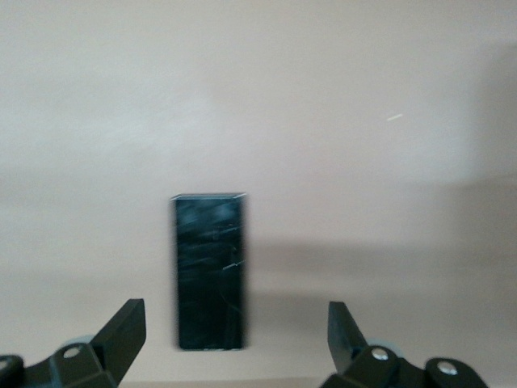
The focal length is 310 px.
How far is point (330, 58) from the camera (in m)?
0.324
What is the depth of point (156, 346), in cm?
32.3
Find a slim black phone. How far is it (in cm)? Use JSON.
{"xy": [210, 276], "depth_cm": 32.3}
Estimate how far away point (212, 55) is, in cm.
32.0
